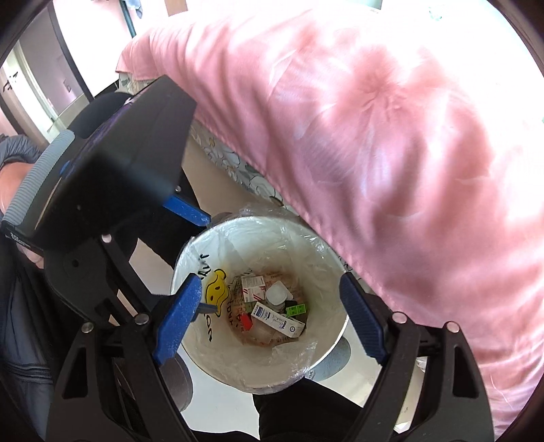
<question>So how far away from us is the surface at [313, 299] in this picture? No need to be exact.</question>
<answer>In camera coordinates, the surface at [313, 299] has a depth of 17 inches.</answer>
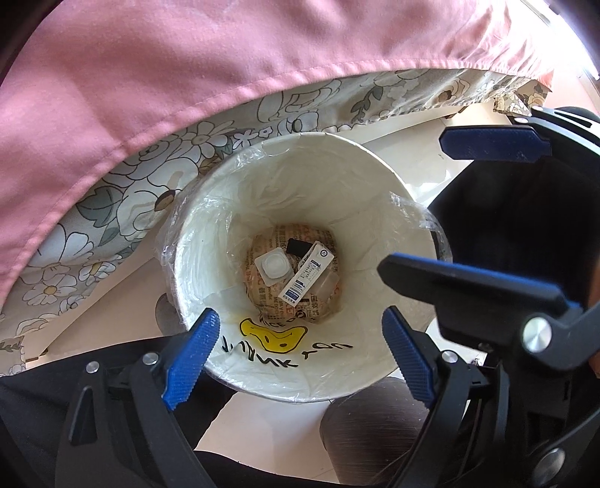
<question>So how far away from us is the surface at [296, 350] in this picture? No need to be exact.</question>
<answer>In camera coordinates, the surface at [296, 350] has a depth of 11 inches.</answer>
